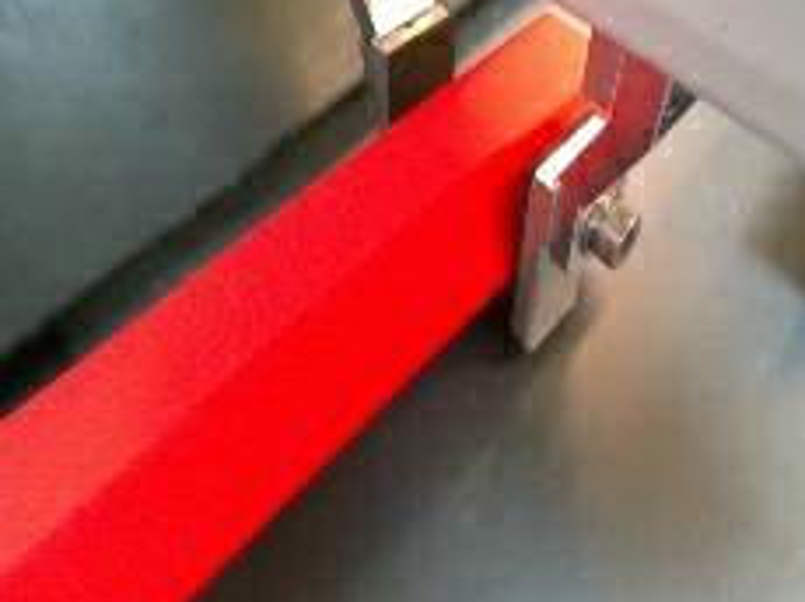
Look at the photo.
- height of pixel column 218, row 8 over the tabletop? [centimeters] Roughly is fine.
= 3
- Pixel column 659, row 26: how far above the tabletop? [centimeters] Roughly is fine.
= 8
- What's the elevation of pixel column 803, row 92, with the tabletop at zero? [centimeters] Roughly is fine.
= 8
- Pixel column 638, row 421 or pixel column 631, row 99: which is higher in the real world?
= pixel column 631, row 99
